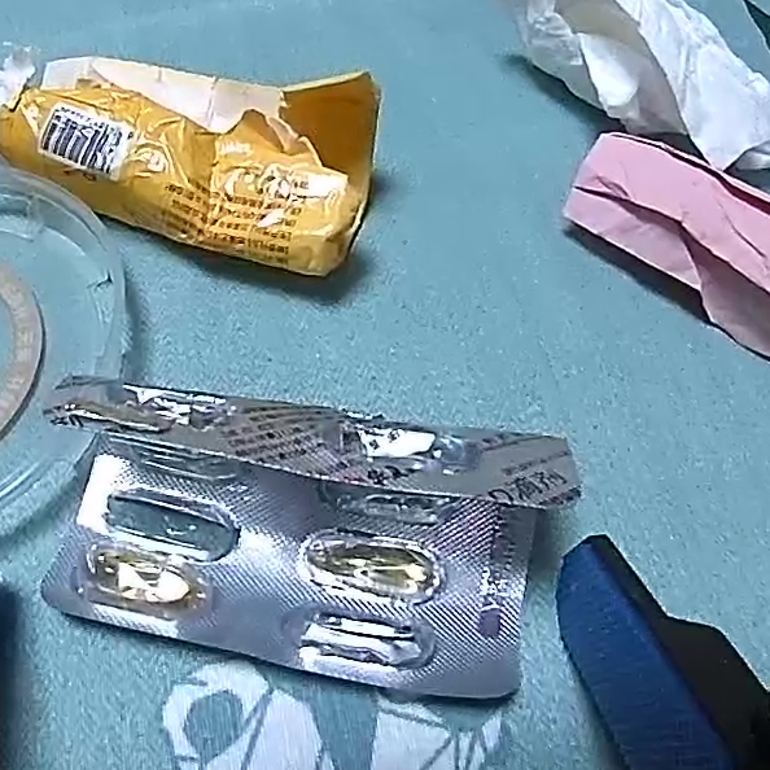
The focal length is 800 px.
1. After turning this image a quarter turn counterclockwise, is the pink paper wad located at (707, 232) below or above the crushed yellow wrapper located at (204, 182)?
Above.
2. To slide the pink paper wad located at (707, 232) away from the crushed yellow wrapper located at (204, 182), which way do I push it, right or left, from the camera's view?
Right.
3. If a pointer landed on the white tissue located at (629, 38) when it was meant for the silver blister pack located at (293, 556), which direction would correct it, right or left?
Left.
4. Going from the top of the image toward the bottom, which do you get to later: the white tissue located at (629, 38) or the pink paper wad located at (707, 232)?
The pink paper wad.
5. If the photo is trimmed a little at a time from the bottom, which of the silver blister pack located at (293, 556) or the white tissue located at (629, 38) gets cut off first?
The silver blister pack.
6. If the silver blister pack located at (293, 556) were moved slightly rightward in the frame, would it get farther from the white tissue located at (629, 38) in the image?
No.
